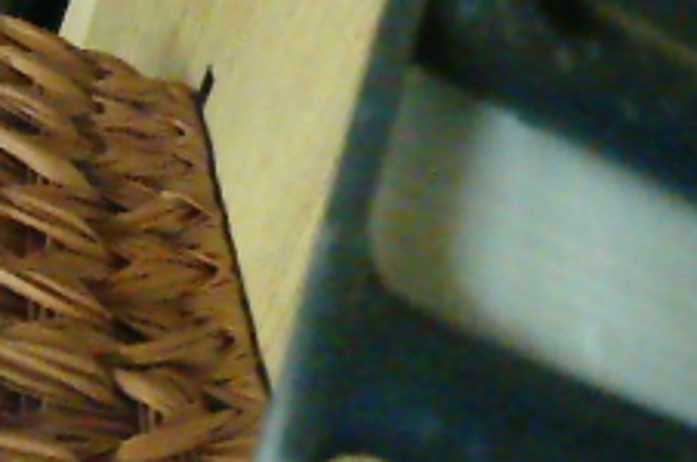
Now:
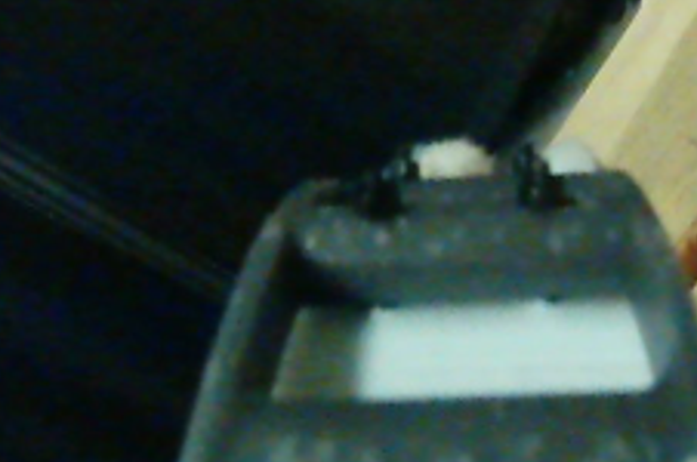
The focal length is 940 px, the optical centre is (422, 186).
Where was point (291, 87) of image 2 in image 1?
out of view
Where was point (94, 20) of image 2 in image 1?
out of view
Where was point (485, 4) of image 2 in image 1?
out of view
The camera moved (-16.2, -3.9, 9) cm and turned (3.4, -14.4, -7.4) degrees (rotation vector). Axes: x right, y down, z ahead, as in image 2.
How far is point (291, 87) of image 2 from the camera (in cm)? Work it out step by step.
Match in image 1: out of view, so can't triangulate
Depth ~ 56.1 cm
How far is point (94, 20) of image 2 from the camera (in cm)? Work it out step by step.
Match in image 1: out of view, so can't triangulate
Depth ~ 52.6 cm
